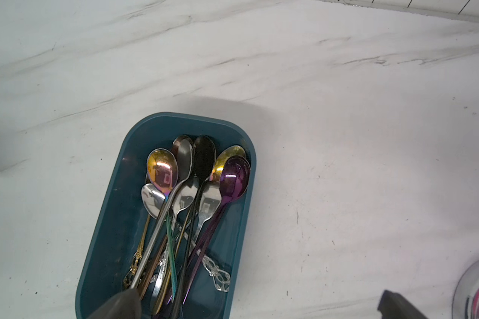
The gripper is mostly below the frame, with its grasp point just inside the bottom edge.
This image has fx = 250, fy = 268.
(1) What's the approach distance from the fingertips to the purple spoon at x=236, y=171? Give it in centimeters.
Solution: 21.1
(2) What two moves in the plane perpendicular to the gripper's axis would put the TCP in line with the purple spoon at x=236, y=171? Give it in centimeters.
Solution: 2.8 to the left and 5.9 down
